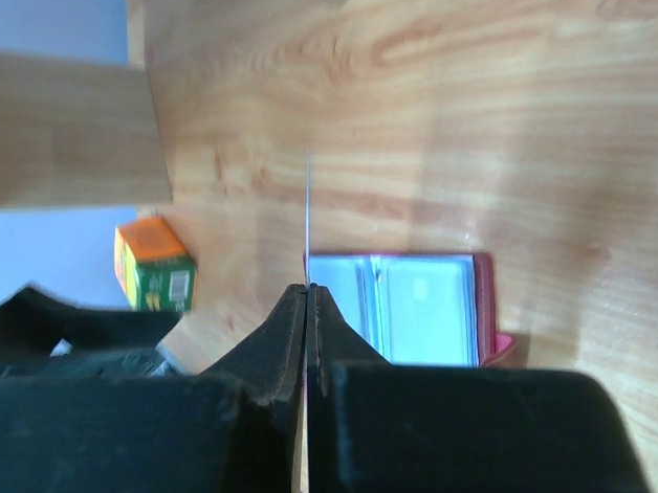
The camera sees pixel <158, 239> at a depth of 0.572m.
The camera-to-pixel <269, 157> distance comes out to 0.385m.
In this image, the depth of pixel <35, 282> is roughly 0.703m.
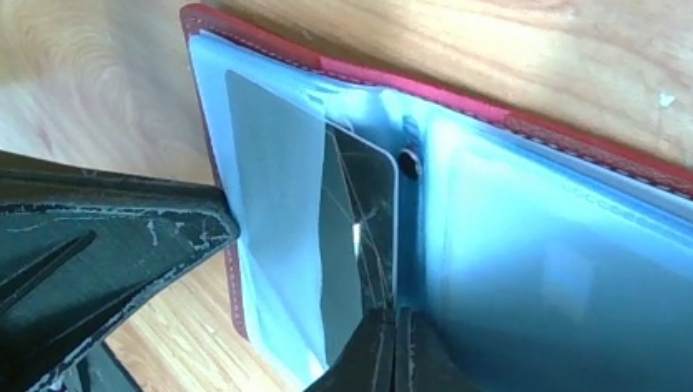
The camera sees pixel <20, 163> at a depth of 0.187m.
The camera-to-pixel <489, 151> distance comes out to 0.115m.
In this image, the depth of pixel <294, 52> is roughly 0.157m.
